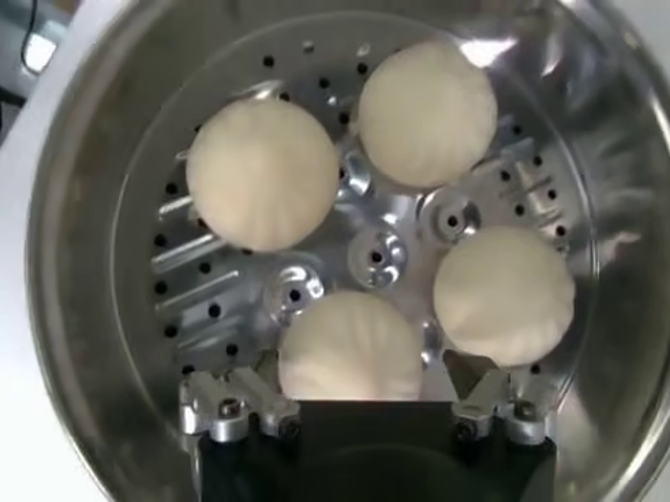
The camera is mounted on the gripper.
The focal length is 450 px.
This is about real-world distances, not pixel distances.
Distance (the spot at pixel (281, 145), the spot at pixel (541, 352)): 16.3 centimeters.
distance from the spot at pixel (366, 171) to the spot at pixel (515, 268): 9.6 centimeters.
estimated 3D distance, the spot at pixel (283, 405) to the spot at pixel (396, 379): 10.4 centimeters.
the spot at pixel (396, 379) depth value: 23.8 centimeters.
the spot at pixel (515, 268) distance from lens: 21.5 centimeters.
